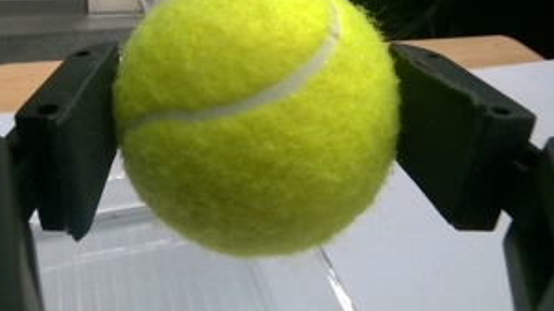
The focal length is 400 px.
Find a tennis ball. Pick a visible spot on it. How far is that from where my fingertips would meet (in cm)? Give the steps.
Where the fingertips would meet: at (243, 87), depth ≈ 10.8 cm
Tennis ball: at (256, 98), depth ≈ 7.8 cm
Ahead = object depth - fingertip depth = 7.8 - 10.8 = -3.0 cm
Right of the fingertips ≈ 0.1 cm
Down from the fingertips ≈ 0.3 cm
Total distance = √(ahead² + right² + down²) = √((-3.0)² + 0.1² + 0.3²) = 3.0 cm
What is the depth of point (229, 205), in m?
0.082
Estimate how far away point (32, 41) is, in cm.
154.6
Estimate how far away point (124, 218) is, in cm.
27.4
